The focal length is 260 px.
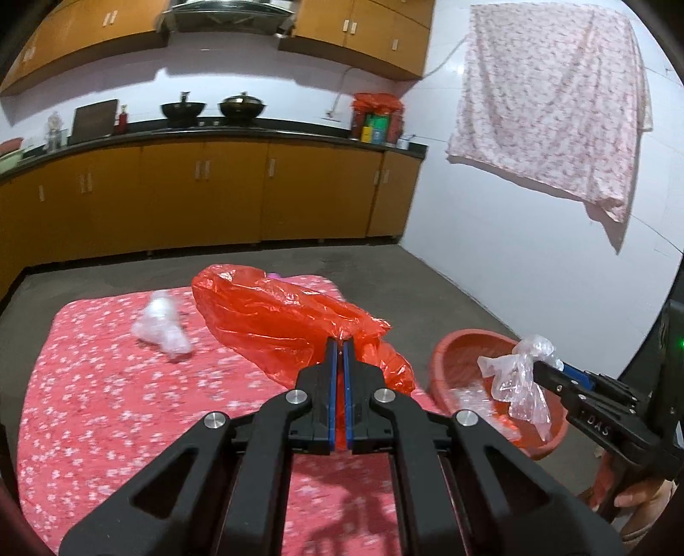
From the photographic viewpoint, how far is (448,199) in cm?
167.4

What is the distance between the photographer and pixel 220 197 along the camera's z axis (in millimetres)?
1378

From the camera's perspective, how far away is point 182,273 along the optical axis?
1295 millimetres

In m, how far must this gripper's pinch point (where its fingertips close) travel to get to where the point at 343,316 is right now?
0.02

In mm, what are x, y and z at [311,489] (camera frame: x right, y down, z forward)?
(-27, 195, 182)

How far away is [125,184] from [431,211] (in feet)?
6.72

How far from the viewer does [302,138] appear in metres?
1.41

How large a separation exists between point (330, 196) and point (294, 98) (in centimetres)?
91.5

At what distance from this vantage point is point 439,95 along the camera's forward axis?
154.5 centimetres

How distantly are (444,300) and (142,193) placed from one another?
1.91 metres

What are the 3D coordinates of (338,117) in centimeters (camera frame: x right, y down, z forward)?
(-2.0, -134.0, 192.6)

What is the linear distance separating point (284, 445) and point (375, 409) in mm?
30

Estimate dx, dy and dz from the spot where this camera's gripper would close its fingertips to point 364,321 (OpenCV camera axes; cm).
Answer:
(1.2, -1.1, 0.7)

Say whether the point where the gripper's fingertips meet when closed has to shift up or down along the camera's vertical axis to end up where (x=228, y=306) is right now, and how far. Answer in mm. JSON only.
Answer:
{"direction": "up", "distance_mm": 19}

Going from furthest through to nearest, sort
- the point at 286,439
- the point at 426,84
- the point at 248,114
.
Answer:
the point at 426,84 → the point at 248,114 → the point at 286,439

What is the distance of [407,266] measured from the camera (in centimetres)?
185.7

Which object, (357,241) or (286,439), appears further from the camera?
(357,241)

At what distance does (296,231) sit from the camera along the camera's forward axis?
5.664 feet

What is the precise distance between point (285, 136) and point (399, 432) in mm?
1598

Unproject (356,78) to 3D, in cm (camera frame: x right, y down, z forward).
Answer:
(13.7, -171.0, 178.6)

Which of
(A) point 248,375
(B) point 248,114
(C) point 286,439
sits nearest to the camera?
(C) point 286,439

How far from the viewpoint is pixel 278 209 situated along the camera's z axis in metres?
1.58

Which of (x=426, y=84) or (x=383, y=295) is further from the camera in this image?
(x=426, y=84)

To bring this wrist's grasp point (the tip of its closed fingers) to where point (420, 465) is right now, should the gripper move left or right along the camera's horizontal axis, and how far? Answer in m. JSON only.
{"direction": "right", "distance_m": 0.019}

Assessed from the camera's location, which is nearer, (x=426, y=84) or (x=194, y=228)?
(x=194, y=228)

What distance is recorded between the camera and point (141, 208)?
116.2cm

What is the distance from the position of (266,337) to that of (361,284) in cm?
140.1
